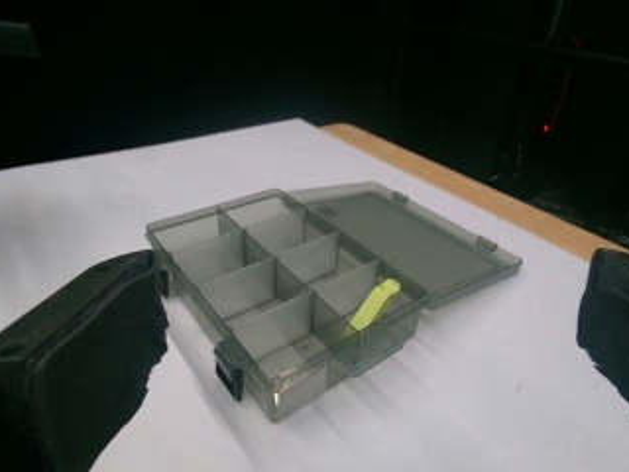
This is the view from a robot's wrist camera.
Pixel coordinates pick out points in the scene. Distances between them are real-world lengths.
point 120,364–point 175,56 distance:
37 inches
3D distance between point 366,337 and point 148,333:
8 inches
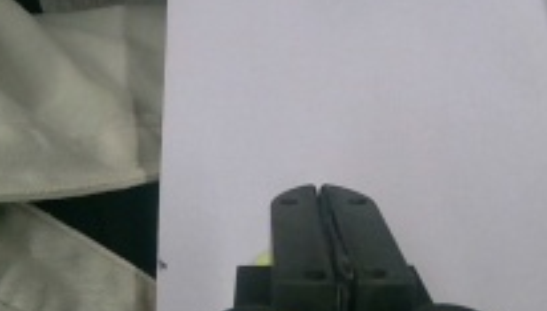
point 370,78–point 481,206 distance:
2 inches
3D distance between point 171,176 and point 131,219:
2 inches
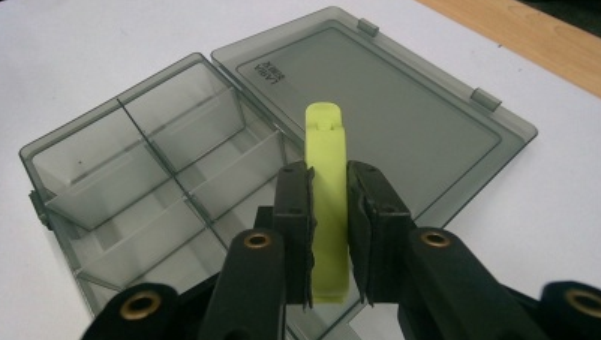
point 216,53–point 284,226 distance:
8 inches
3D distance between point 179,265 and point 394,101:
7 inches
